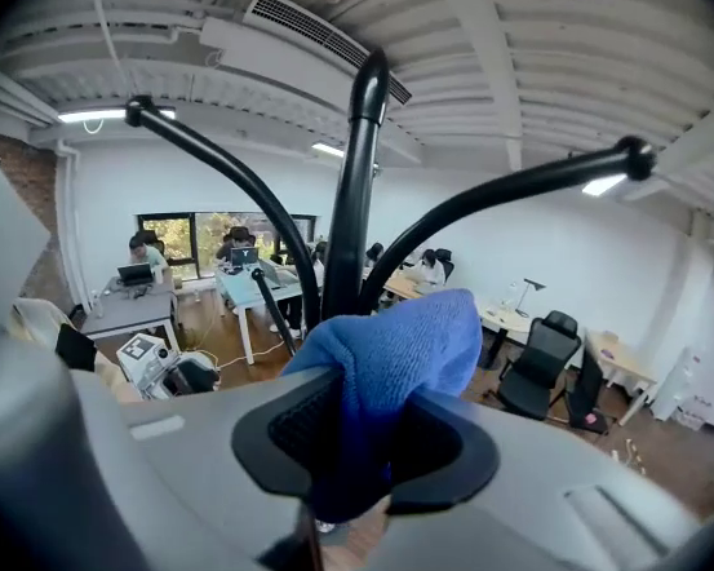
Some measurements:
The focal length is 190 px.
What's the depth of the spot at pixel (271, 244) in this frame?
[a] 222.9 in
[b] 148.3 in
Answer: b
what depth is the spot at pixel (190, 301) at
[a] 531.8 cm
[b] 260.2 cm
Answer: b
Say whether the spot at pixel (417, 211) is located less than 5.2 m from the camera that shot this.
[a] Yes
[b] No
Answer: a
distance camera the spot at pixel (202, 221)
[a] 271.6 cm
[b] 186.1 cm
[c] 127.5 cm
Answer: a
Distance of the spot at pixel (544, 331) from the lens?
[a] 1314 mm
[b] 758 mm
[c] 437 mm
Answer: a
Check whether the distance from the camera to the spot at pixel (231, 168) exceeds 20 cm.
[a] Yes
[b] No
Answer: b
